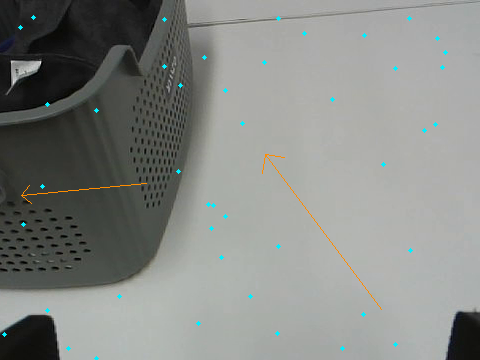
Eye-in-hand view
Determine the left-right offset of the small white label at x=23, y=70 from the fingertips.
left 7.7 inches

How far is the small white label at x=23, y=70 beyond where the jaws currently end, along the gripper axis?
approximately 13.9 inches

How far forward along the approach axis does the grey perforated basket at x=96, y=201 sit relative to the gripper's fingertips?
approximately 8.7 inches

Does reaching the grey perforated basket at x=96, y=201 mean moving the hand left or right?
left

